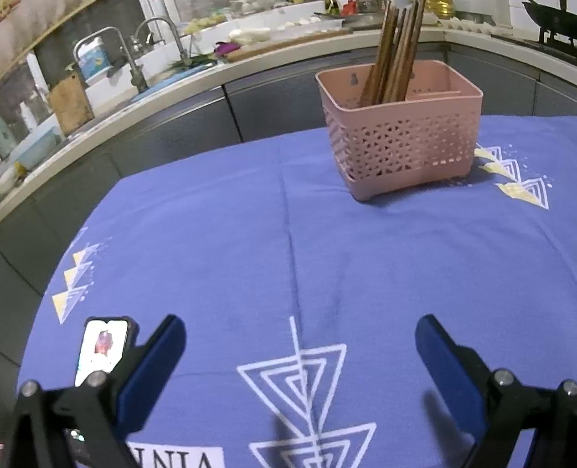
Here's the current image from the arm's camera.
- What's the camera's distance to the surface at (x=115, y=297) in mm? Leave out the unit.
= 270
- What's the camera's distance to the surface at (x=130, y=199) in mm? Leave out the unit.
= 431
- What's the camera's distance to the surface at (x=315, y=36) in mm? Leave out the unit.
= 680
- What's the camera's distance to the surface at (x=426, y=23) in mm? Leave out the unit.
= 726
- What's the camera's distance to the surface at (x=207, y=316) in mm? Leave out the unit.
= 230
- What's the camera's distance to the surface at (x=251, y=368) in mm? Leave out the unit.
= 190
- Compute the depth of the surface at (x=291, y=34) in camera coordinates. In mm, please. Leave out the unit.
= 713
